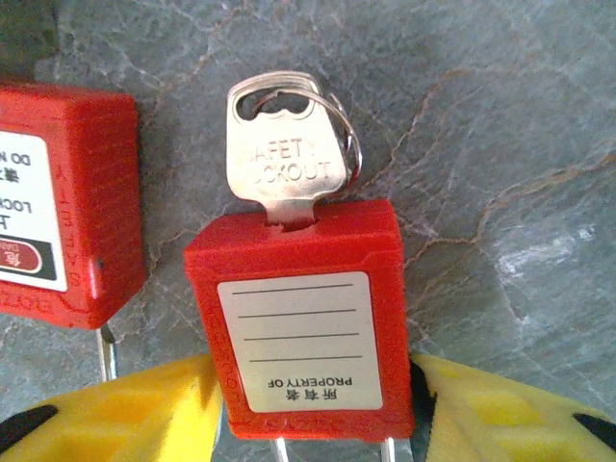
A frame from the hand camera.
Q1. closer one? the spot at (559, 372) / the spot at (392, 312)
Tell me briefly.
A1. That would be the spot at (392, 312).

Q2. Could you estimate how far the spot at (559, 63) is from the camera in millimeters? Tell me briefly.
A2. That's 66 mm.

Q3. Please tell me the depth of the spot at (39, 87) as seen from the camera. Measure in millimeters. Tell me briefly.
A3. 70 mm or so.

